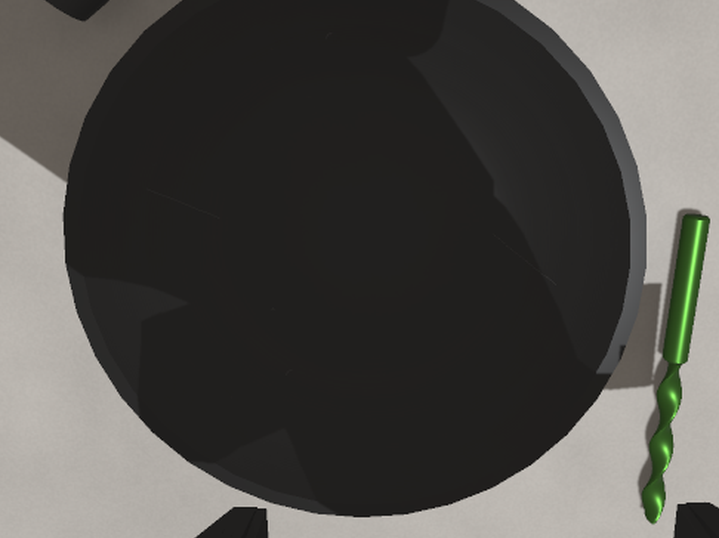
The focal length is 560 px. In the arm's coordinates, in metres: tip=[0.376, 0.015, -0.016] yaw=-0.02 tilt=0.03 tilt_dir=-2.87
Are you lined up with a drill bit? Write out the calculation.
Drill bit: pixel (675, 353)
Going straight down, the gripper lands at: (461, 436)
Error right in the picture ≈ 0.050 m
Error up in the picture ≈ 0.015 m
Picture right, in the arm's axes = (cos(yaw), sin(yaw)) = (cos(-0.02), sin(-0.02)) = (1.000, -0.020)
Picture up, in the arm's axes = (-sin(yaw), cos(yaw)) = (0.020, 1.000)
Move = error right × picture right + error up × picture up = 0.050 × (1.000, -0.020) + 0.015 × (0.020, 1.000) = (0.050, 0.014) m
New position = tip + move = (0.376, 0.015) + (0.050, 0.014) = (0.426, 0.029) m
Length of the move = √(0.050² + 0.014²) = 0.052 m
Lined up (within 0.02 m)? 0.052 ≥ 0.02, so no
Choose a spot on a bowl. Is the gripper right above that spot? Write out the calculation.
Bowl: pixel (355, 232)
Going straight down, the gripper lands at: (461, 436)
Error right in the picture ≈ -0.024 m
Error up in the picture ≈ 0.043 m
Picture right, in the arm's axes = (cos(yaw), sin(yaw)) = (cos(-0.02), sin(-0.02)) = (1.000, -0.020)
Picture up, in the arm's axes = (-sin(yaw), cos(yaw)) = (0.020, 1.000)
Move = error right × picture right + error up × picture up = -0.024 × (1.000, -0.020) + 0.043 × (0.020, 1.000) = (-0.023, 0.043) m
New position = tip + move = (0.376, 0.015) + (-0.023, 0.043) = (0.353, 0.058) m
Length of the move = √((-0.023)² + 0.043²) = 0.049 m
Lined up (within 0.02 m)? 0.049 ≥ 0.02, so no
